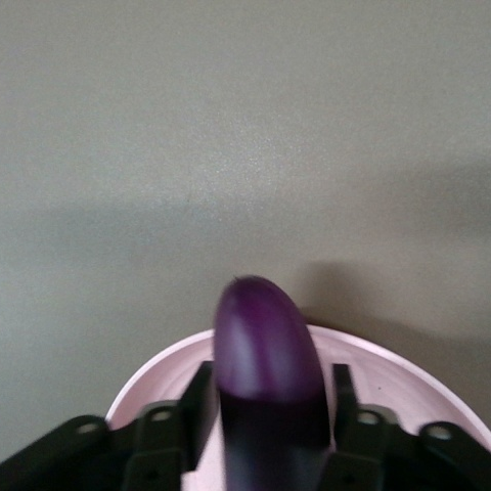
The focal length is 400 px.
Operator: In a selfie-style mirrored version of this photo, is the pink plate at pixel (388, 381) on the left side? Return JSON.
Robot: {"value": "yes"}
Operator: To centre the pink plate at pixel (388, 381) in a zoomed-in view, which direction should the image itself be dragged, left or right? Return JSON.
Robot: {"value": "left"}
